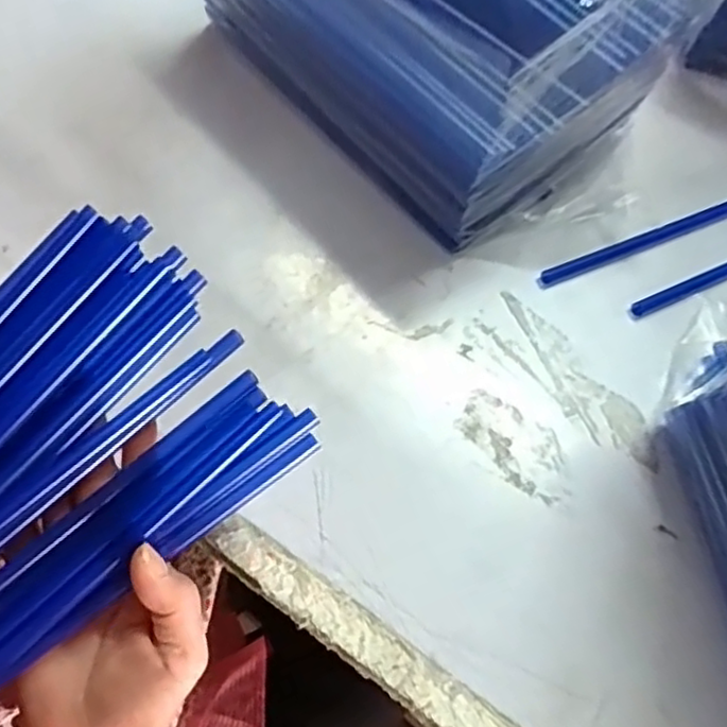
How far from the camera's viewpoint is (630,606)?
37.2 centimetres

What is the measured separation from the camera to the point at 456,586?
0.362 m

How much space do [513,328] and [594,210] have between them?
0.330ft

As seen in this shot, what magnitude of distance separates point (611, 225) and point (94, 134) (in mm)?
332

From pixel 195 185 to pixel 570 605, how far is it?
0.324 m

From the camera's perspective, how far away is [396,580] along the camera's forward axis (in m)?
0.356

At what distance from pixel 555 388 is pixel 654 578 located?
11.2 cm

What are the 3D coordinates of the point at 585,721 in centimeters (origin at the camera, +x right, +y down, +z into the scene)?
(10.2, 17.0, 34.4)

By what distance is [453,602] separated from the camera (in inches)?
14.08

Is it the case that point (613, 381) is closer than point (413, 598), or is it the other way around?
point (413, 598)

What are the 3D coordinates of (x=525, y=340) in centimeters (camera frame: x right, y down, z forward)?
(9.2, -1.2, 44.1)

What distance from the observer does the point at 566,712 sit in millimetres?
343

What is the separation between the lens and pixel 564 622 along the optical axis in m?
0.364

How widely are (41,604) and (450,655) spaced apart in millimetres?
193

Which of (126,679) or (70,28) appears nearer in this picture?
(126,679)

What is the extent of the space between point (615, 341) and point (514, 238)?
8.6 cm

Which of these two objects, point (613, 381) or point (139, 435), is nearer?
point (139, 435)

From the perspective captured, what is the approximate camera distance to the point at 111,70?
468mm

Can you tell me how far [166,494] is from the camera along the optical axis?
289 millimetres

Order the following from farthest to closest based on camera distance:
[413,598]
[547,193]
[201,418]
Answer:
[547,193] > [413,598] > [201,418]

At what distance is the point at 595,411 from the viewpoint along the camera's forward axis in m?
0.427

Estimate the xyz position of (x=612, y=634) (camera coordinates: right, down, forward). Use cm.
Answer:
(12.1, 13.5, 36.6)

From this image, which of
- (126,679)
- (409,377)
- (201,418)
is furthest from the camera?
(409,377)
